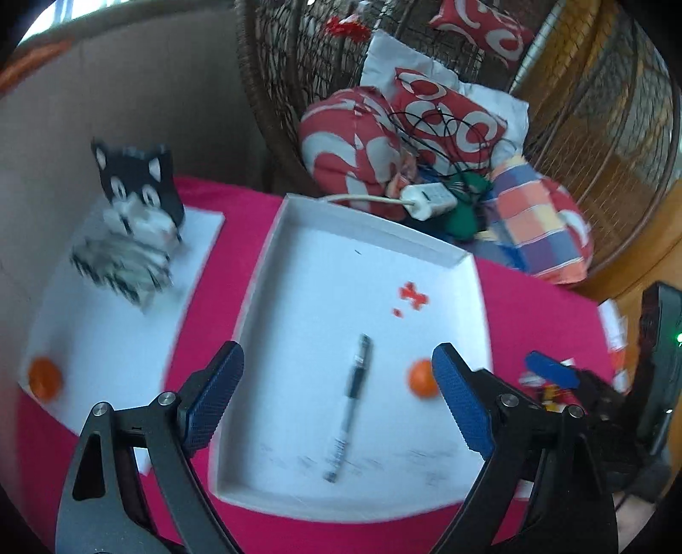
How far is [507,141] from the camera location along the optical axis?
0.599 meters

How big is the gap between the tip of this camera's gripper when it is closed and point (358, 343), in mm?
133

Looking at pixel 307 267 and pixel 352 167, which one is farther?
pixel 352 167

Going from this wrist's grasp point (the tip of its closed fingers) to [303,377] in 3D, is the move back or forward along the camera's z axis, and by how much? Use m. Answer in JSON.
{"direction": "forward", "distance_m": 0.096}

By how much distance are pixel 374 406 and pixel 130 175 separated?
323 millimetres

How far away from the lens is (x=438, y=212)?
0.387 m

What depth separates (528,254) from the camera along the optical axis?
0.457 m

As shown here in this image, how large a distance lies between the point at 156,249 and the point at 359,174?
10.36 inches

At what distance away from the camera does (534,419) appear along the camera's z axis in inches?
2.10

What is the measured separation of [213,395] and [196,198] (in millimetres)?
290

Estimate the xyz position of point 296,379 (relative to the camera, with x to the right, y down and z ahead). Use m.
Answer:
(-0.037, 0.091, 0.224)

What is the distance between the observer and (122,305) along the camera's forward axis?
0.656 ft

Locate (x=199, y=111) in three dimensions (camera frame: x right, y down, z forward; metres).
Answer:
(-0.283, -0.341, 0.400)

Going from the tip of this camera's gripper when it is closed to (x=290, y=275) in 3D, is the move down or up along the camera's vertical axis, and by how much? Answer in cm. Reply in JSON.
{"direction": "up", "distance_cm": 3.9}

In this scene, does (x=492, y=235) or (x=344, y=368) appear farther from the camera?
(x=492, y=235)

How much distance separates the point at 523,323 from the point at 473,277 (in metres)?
0.151

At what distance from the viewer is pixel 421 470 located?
20.4 centimetres

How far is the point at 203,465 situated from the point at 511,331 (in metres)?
0.423

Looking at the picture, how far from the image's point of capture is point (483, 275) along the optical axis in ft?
1.219

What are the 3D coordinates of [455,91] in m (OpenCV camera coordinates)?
(0.342, -0.543, 0.561)

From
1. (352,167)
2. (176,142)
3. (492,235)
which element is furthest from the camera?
(492,235)

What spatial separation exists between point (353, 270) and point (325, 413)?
160mm

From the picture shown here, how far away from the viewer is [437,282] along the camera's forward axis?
0.332 metres

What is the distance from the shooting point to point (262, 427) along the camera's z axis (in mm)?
193

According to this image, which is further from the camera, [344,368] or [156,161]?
[344,368]

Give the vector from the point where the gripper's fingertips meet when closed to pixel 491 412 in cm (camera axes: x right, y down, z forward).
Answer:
(4.6, 0.5, -6.9)

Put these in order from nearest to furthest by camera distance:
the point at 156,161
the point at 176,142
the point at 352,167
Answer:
1. the point at 156,161
2. the point at 352,167
3. the point at 176,142
